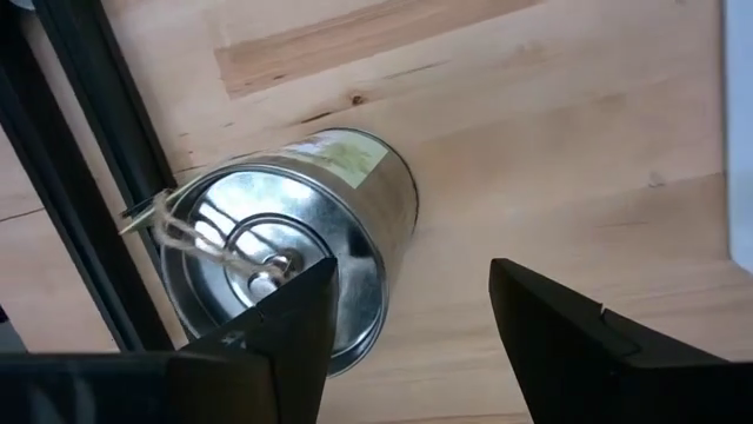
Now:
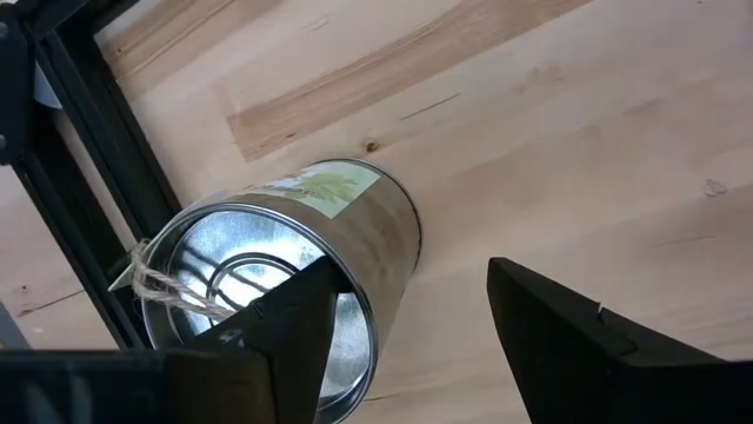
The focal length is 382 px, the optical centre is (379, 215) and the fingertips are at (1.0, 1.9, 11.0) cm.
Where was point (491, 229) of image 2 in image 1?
[467, 192]
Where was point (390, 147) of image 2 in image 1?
[375, 103]
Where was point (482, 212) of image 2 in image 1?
[462, 177]
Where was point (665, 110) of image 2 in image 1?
[630, 104]
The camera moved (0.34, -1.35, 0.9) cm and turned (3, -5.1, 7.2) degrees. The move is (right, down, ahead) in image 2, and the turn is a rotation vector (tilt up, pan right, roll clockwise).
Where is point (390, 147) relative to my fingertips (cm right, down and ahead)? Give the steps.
Match in image 1: (375, 103)
Lens distortion: small
With the camera's turn undone = (375, 103) rotated by (-3, 5.1, -7.2) degrees = (396, 123)
Shift in y = 123 - 147 = -24 px
Pixels from centre = 123 - 215 = -92 px
Depth = (focal length · move down - pixels from centre · move ahead) / shift = (382 · (-1.35) - (-92) · 0.9) / (-24) = (-515.7 - (-82.8)) / (-24) = -432.9 / (-24) = 18.0 cm
Right of the camera = (x - centre x) · depth / focal length = (390 - 379) · 18.0 / 382 = 0.5 cm
Down from the camera = (y - centre y) · depth / focal length = (147 - 215) · 18.0 / 382 = -3.2 cm
Offset = (right, down, depth) - fingertips = (0.5, -3.2, 18.0) - (1.0, 1.9, 11.0) = (-0.5, -5.1, 7.0) cm
Is that point where the fingertips would close? no
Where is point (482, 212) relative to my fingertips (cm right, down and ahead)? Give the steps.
Match in image 1: (462, 177)
Lens distortion: small
With the camera's turn undone = (462, 177) rotated by (-3, 5.1, -7.2) degrees = (494, 184)
Shift in y = 184 - 212 = -28 px
Pixels from centre = 184 - 215 = -31 px
Depth = (focal length · move down - pixels from centre · move ahead) / shift = (382 · (-1.35) - (-31) · 0.9) / (-28) = (-515.7 - (-27.9)) / (-28) = -487.8 / (-28) = 17.4 cm
Right of the camera = (x - centre x) · depth / focal length = (482 - 379) · 17.4 / 382 = 4.7 cm
Down from the camera = (y - centre y) · depth / focal length = (212 - 215) · 17.4 / 382 = -0.1 cm
Offset = (right, down, depth) - fingertips = (4.7, -0.1, 17.4) - (1.0, 1.9, 11.0) = (3.7, -2.0, 6.4) cm
Is that point where the fingertips would close? no
